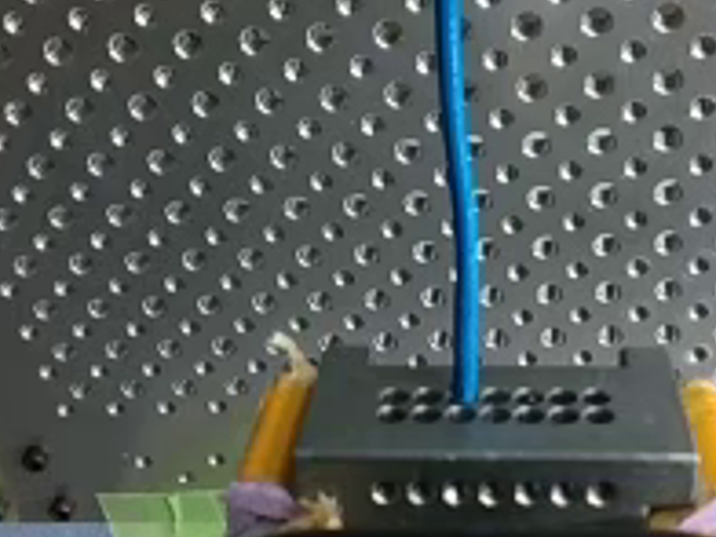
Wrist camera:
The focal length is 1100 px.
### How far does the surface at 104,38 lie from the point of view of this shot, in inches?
approximately 13.2 in

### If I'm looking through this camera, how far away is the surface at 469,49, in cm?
approximately 31.7 cm

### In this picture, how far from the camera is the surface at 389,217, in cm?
approximately 36.0 cm

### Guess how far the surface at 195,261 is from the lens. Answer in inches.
approximately 15.3 in

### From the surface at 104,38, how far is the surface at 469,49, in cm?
approximately 10.8 cm

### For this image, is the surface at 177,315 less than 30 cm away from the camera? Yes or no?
no

